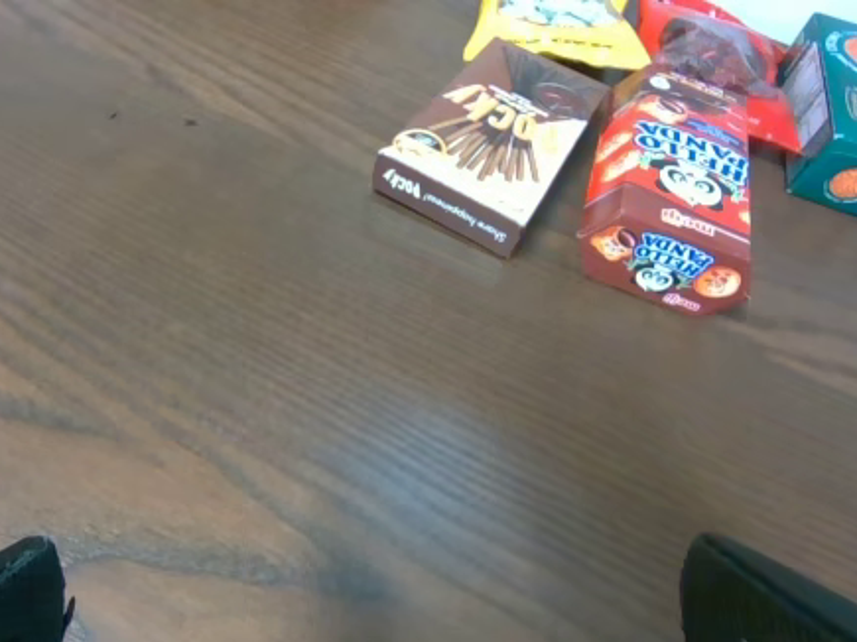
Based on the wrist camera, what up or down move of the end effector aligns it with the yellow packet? 8.9 centimetres up.
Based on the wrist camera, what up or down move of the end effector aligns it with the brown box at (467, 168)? 2.6 centimetres up.
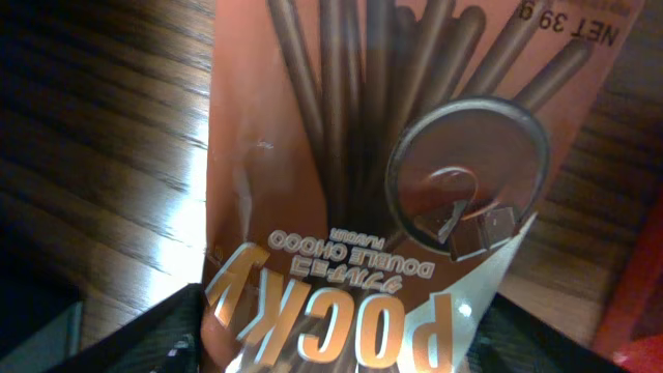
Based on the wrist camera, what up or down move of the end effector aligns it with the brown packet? 5.6 centimetres up.
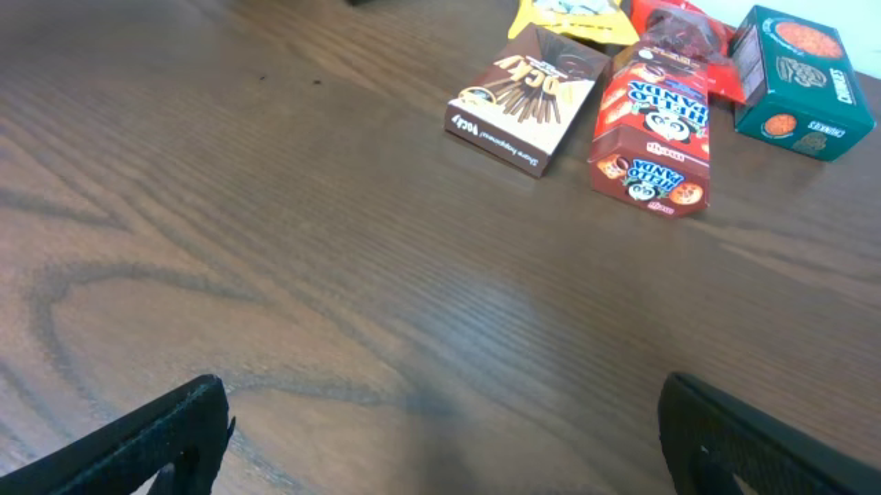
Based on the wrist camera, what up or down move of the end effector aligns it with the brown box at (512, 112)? 2.9 centimetres up.
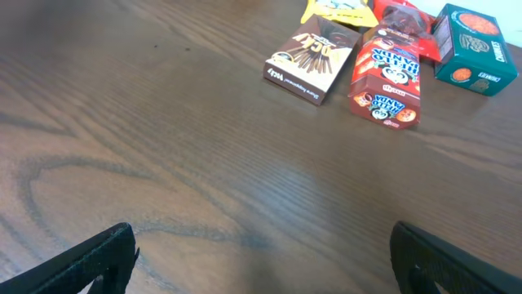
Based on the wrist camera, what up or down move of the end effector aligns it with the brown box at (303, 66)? 2.9 centimetres up.
